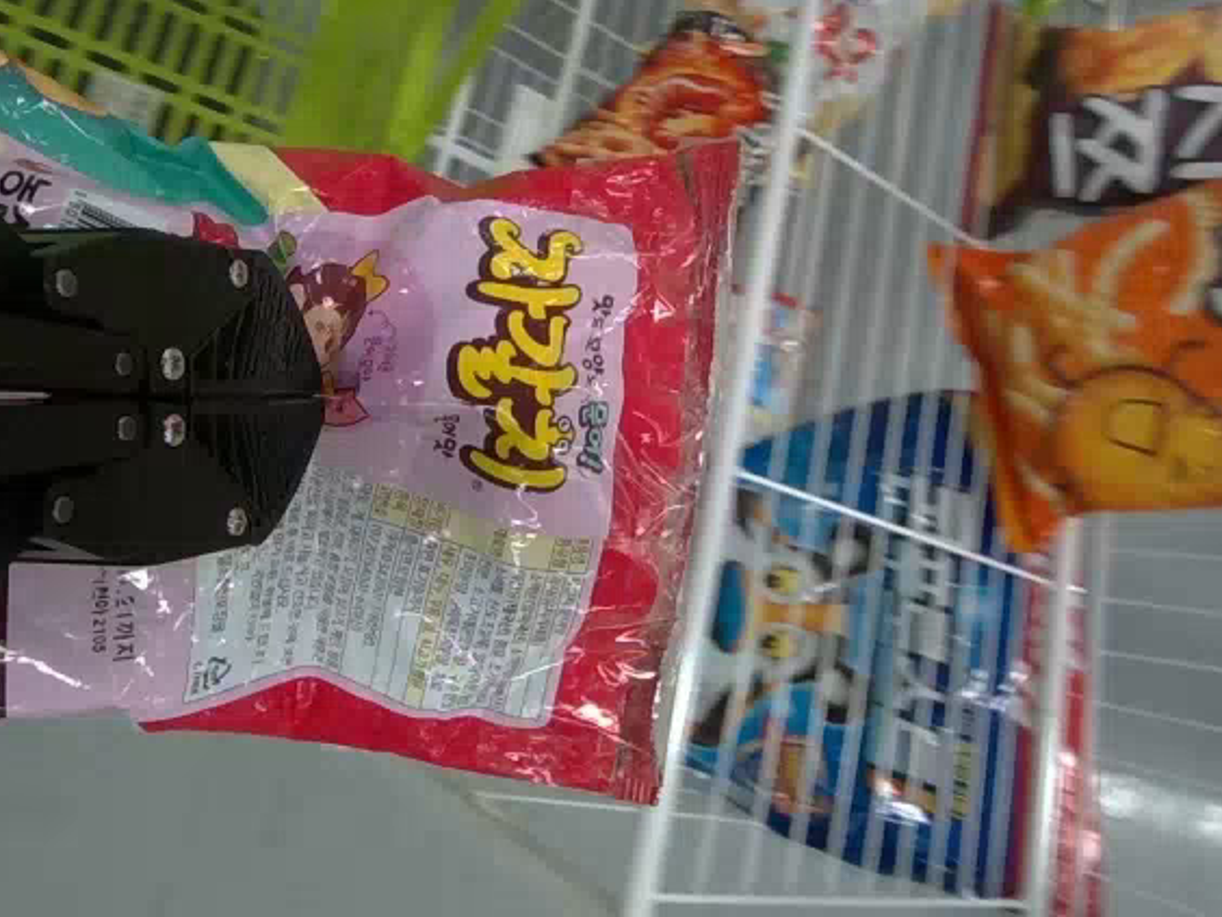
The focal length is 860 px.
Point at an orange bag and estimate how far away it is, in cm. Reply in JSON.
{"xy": [1129, 343], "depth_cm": 38.5}
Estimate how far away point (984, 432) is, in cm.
45.0
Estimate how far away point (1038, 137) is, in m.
0.444
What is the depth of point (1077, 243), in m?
0.401
